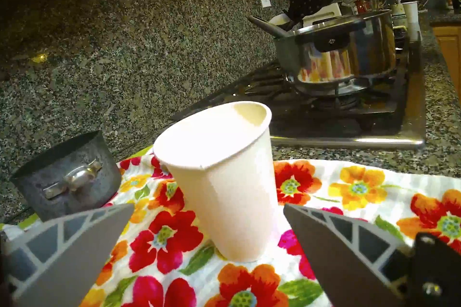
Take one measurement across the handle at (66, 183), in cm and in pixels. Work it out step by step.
Actual size ≈ 8.6 cm
Edge pixels: (45, 197), (100, 163)
Apparent size = √((100 - 45)² + (197 - 163)²) = 65 px
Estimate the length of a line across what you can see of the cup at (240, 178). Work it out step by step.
Actual size ≈ 10.9 cm
Edge pixels: (199, 112), (273, 231)
Apparent size = √((273 - 199)² + (231 - 112)²) = 140 px
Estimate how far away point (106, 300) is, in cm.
18.0
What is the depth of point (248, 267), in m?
0.176
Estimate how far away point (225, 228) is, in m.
0.157
